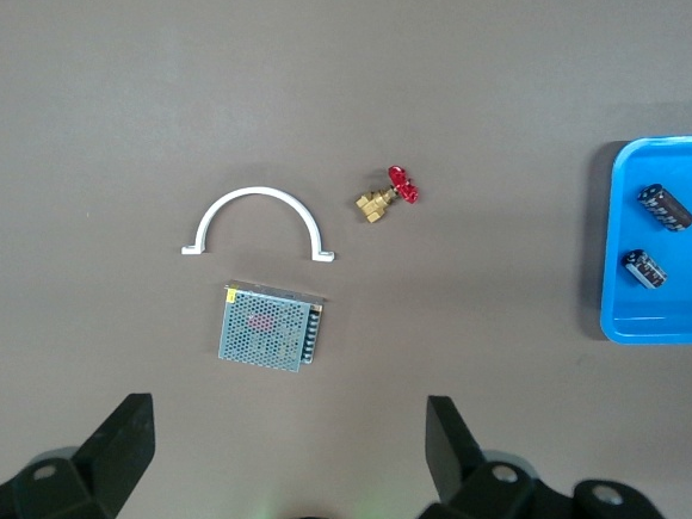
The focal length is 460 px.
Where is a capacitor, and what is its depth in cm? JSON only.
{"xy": [637, 261], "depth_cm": 57.4}
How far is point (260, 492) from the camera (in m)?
0.69
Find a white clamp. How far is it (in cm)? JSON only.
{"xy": [193, 249], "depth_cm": 60.2}
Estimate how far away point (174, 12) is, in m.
0.57
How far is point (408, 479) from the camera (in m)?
0.68
